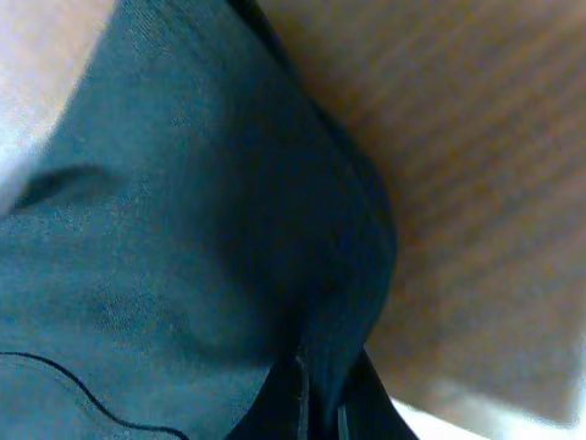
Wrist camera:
Looking at the spot at <28, 362> and the spot at <552, 224>, the camera sits closer to the spot at <552, 224>.
The distance from the spot at <552, 224> to the spot at <495, 216> is 1cm.
The distance from the camera to the spot at <582, 114> is 7cm.
From the camera's viewpoint, the closer of the spot at <584, 303> and the spot at <1, 82> is the spot at <584, 303>.
As the crow flies, the spot at <584, 303> to the spot at <441, 346> is 3cm.
The spot at <495, 216> is at a depth of 8cm.
The camera sees the spot at <441, 346> at a depth of 9cm.
